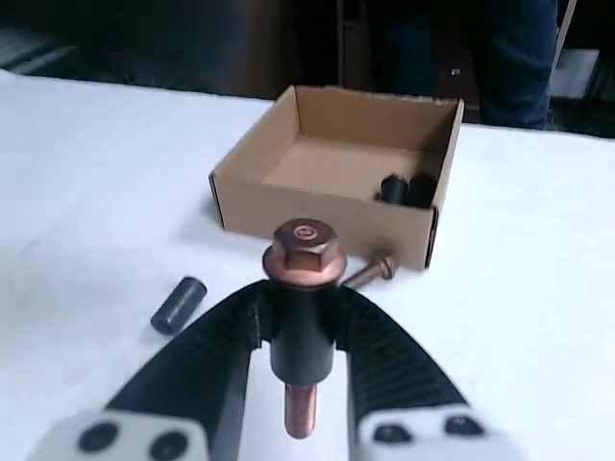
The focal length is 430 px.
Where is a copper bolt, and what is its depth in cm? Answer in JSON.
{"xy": [382, 264], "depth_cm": 26.5}
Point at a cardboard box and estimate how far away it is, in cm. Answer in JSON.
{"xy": [317, 156], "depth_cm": 39.4}
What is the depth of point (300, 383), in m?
0.132
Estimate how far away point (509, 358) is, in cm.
22.7
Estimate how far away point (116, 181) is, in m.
0.375
